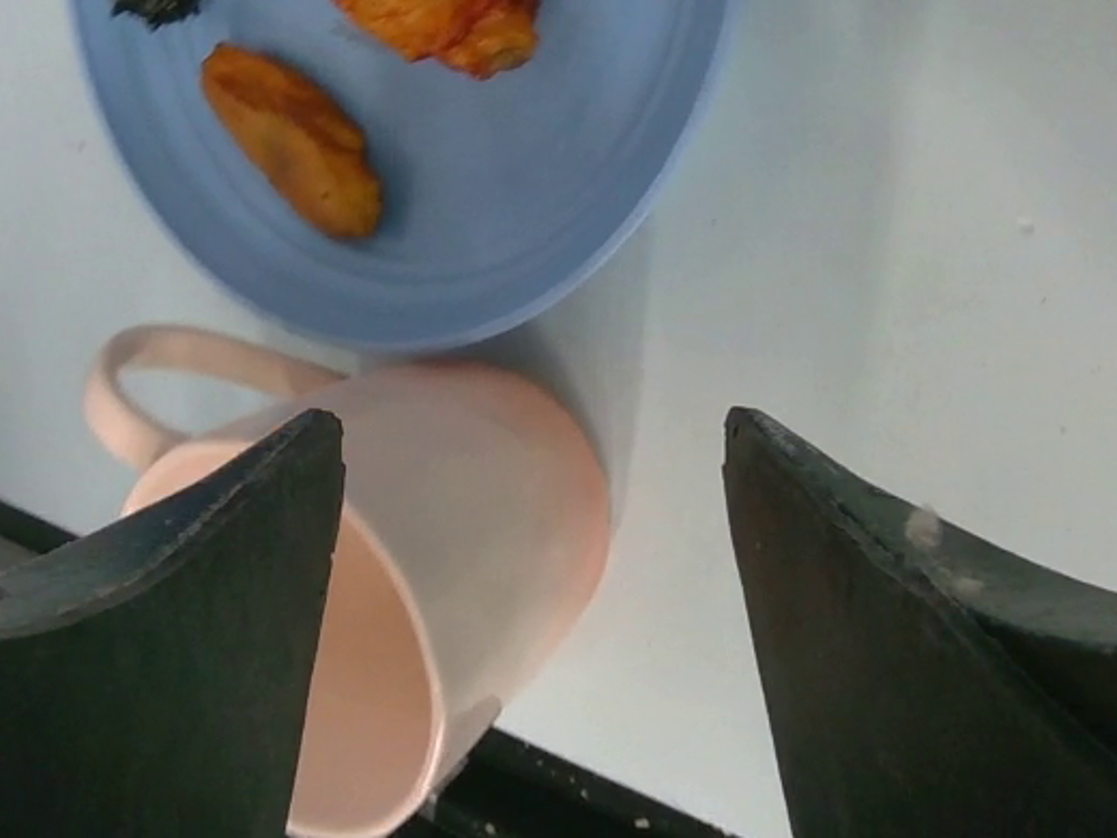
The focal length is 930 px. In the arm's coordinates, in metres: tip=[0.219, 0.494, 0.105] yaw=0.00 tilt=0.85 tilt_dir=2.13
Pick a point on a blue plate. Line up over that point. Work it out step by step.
Blue plate: at (520, 160)
Going straight down, the gripper lands at: (720, 339)
Gap right in the image ≈ -0.051 m
Gap up in the image ≈ 0.041 m
Image right, in the arm's axes = (cos(yaw), sin(yaw)) = (cos(0.00), sin(0.00)) = (1.000, 0.000)
Image up, in the arm's axes = (-sin(yaw), cos(yaw)) = (0.000, 1.000)
Move = gap right × image right + gap up × image up = -0.051 × (1.000, 0.000) + 0.041 × (0.000, 1.000) = (-0.051, 0.041) m
New position = tip + move = (0.219, 0.494) + (-0.051, 0.041) = (0.168, 0.535) m
Length of the move = √((-0.051)² + 0.041²) = 0.065 m
Lined up before the move (within 0.02 m)? 0.065 ≥ 0.02, so no
